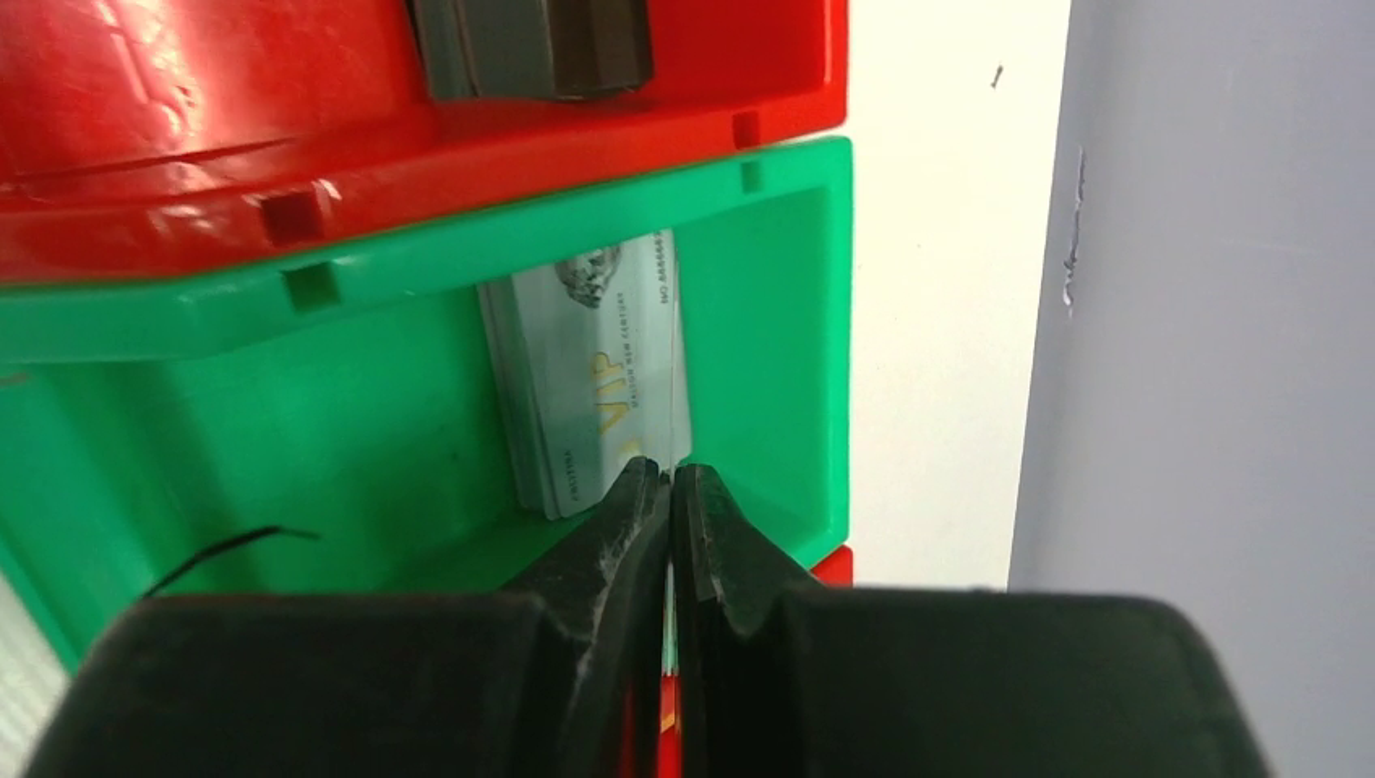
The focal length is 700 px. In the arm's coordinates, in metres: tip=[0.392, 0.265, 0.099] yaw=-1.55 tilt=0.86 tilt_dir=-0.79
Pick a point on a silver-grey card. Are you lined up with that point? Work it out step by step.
Silver-grey card: pixel (592, 389)
Going straight down, the gripper lands at: (513, 388)
Offset right in the image ≈ 0.023 m
Offset up in the image ≈ -0.004 m
Image right, in the arm's axes = (cos(yaw), sin(yaw)) = (cos(-1.55), sin(-1.55)) = (0.021, -1.000)
Image up, in the arm's axes = (-sin(yaw), cos(yaw)) = (1.000, 0.021)
Move = offset right × image right + offset up × image up = 0.023 × (0.021, -1.000) + (-0.004) × (1.000, 0.021) = (-0.004, -0.023) m
Target = tip + move = (0.392, 0.265) + (-0.004, -0.023) = (0.388, 0.242) m
Length of the move = √((-0.004)² + (-0.023)²) = 0.023 m
Lined up (within 0.02 m)? 0.023 ≥ 0.02, so no
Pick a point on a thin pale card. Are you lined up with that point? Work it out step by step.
Thin pale card: pixel (672, 326)
Going straight down, the gripper lands at: (513, 388)
Offset right in the image ≈ 0.053 m
Offset up in the image ≈ 0.012 m
Image right, in the arm's axes = (cos(yaw), sin(yaw)) = (cos(-1.55), sin(-1.55)) = (0.021, -1.000)
Image up, in the arm's axes = (-sin(yaw), cos(yaw)) = (1.000, 0.021)
Move = offset right × image right + offset up × image up = 0.053 × (0.021, -1.000) + 0.012 × (1.000, 0.021) = (0.013, -0.053) m
Target = tip + move = (0.392, 0.265) + (0.013, -0.053) = (0.405, 0.212) m
Length of the move = √(0.013² + (-0.053)²) = 0.055 m
Lined up (within 0.02 m)? 0.055 ≥ 0.02, so no
